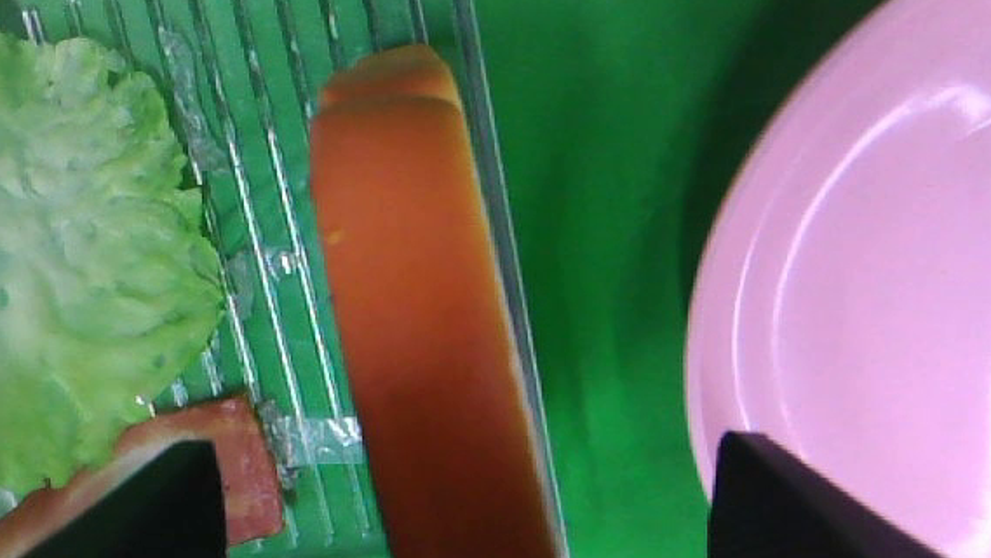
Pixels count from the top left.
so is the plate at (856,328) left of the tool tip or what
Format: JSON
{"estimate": false}
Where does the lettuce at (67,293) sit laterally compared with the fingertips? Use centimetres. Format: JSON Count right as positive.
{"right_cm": -10.0}
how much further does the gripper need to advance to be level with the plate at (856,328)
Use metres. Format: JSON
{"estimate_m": 0.098}
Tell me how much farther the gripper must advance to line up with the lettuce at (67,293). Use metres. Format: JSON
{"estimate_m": 0.105}
